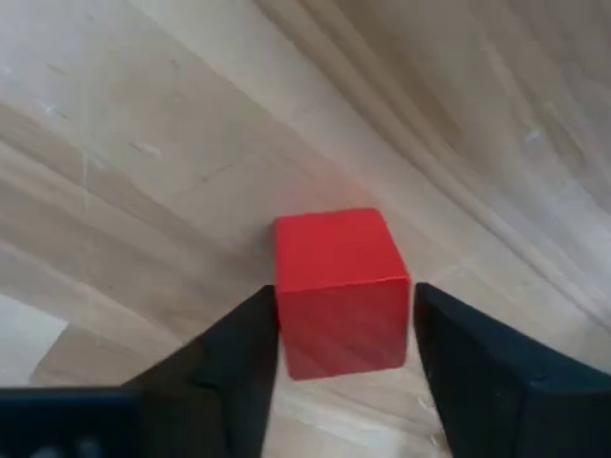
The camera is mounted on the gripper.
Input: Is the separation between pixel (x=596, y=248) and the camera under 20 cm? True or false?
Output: True.
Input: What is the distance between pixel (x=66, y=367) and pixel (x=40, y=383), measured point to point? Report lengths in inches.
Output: 0.5 in.
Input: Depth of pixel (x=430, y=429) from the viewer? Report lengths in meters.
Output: 0.166 m.
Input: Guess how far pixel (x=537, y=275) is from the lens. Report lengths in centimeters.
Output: 12.7 cm.
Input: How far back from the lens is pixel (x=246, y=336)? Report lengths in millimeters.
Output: 76 mm.
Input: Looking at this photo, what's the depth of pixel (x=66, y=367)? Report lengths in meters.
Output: 0.133 m.
